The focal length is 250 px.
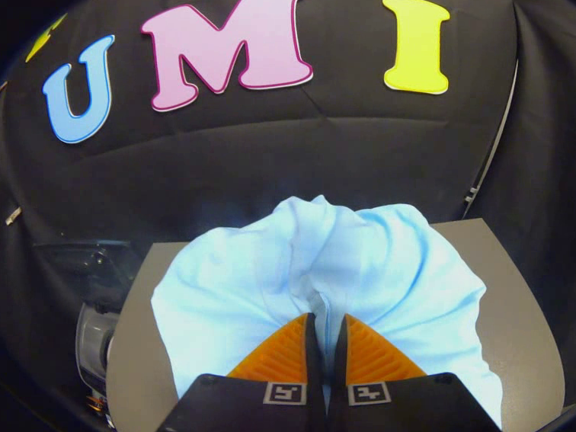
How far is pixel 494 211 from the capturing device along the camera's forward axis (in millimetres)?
541

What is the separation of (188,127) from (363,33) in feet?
1.38

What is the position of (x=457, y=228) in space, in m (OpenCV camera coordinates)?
(0.175, 0.015, 0.216)

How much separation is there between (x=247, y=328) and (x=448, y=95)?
602 mm

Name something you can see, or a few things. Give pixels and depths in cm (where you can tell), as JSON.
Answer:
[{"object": "dark see-through lid", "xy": [84, 261]}, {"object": "washing machine", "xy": [94, 331]}, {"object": "grey tabletop", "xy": [514, 315], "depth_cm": 12.5}, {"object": "pale blue garment", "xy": [324, 269]}]

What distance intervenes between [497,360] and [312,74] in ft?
1.80

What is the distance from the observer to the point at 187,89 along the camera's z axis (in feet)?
1.40

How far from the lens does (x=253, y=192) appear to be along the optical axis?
0.60 m

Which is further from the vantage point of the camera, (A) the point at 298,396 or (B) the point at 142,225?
(B) the point at 142,225

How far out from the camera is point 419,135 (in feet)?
1.58

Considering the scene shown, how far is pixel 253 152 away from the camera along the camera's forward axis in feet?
1.73

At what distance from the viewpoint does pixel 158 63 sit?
0.38 metres

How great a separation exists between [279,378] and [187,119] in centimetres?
54.4

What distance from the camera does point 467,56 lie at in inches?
12.90

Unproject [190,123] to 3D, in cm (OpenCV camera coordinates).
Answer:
(-21.8, -22.4, 47.9)

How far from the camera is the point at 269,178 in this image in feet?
1.87

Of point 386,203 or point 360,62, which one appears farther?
point 386,203

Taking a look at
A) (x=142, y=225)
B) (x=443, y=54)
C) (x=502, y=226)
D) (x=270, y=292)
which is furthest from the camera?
(x=142, y=225)
